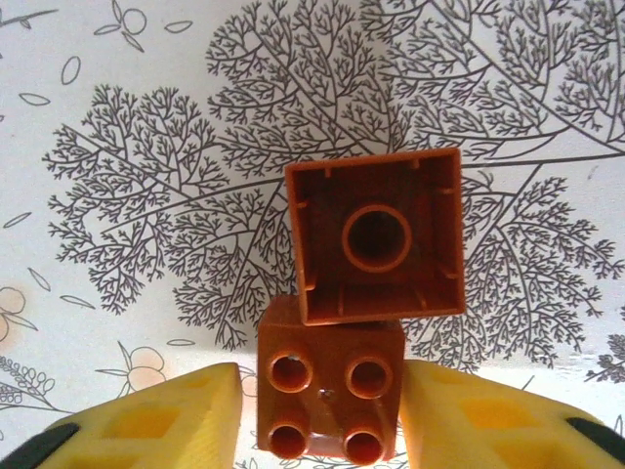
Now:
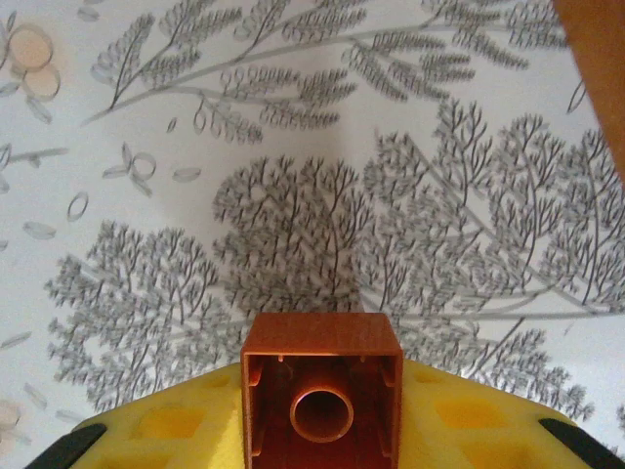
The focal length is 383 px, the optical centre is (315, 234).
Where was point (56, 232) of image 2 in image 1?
[50, 99]
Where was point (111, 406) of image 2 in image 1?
[113, 287]
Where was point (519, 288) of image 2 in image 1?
[534, 129]
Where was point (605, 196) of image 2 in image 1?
out of view
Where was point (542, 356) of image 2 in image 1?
[564, 207]
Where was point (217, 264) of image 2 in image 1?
[213, 122]
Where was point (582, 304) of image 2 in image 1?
[606, 143]
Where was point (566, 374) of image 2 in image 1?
[592, 228]
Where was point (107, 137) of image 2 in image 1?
out of view
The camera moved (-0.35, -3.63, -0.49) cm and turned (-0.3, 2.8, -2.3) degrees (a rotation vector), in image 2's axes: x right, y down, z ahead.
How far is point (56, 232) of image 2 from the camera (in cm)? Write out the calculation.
Same point in image 1: (50, 99)
Lens distortion: small
Corrected for the turn = (50, 99) rotated by (0.3, -2.8, 2.3) degrees = (27, 81)
Disparity in y = 81 − 232 = -151 px
Pixels from centre = 81 − 234 = -153 px
Depth = (focal length × move down − pixels from centre × move ahead) ÷ disparity = (383 × (-3.63) − (-153) × (-0.49)) ÷ (-151) = (-1390.29 − 74.97) ÷ (-151) = -1465.26 ÷ (-151) = 9.7 cm
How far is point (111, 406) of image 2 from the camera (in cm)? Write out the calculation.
Same point in image 1: (113, 287)
Lens distortion: small
Corrected for the turn = (113, 287) rotated by (0.3, -2.8, 2.3) degrees = (87, 278)
Disparity in y = 278 − 406 = -128 px
Pixels from centre = 278 − 234 = 44 px
Depth = (focal length × move down − pixels from centre × move ahead) ÷ disparity = (383 × (-3.63) − 44 × (-0.49)) ÷ (-128) = (-1390.29 − (-21.56)) ÷ (-128) = -1368.73 ÷ (-128) = 10.7 cm
